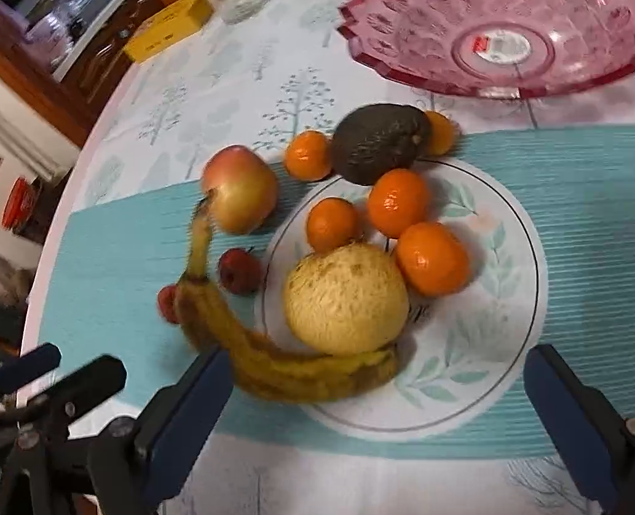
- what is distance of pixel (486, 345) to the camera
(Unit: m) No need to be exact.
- Around 0.20 metres.
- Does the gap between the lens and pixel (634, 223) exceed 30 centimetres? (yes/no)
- No
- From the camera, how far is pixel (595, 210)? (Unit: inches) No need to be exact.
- 8 inches from the camera.
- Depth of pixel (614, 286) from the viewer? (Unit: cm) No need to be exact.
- Maybe 18 centimetres.
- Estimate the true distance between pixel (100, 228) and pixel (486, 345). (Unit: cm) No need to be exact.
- Around 46 centimetres, point to point.
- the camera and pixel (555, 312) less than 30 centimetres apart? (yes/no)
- Yes
